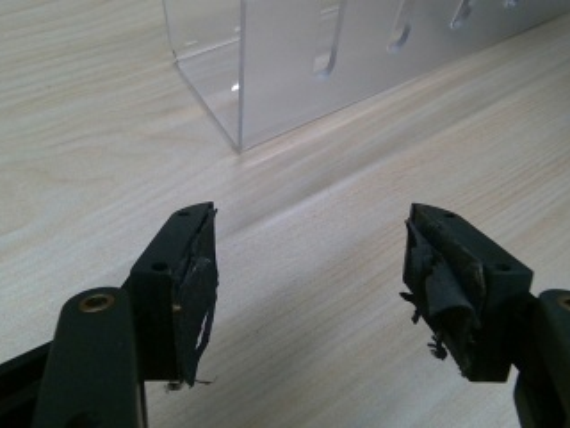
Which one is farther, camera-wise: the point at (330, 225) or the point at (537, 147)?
The point at (537, 147)

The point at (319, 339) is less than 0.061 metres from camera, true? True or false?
False

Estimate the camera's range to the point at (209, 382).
0.12 metres

